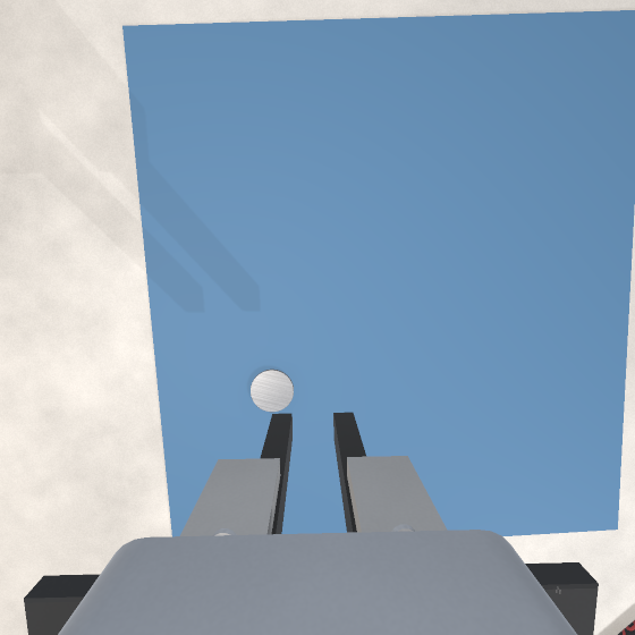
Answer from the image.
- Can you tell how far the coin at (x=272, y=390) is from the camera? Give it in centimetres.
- 19.5 centimetres or so.
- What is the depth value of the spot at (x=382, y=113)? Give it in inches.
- The spot at (x=382, y=113) sits about 7.2 inches away.
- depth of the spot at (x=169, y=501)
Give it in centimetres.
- 20.3 centimetres, roughly.
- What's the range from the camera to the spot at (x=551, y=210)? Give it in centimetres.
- Around 19.1 centimetres.
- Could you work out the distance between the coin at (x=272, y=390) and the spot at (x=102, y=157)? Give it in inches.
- Roughly 6.1 inches.
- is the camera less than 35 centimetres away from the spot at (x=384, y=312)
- Yes
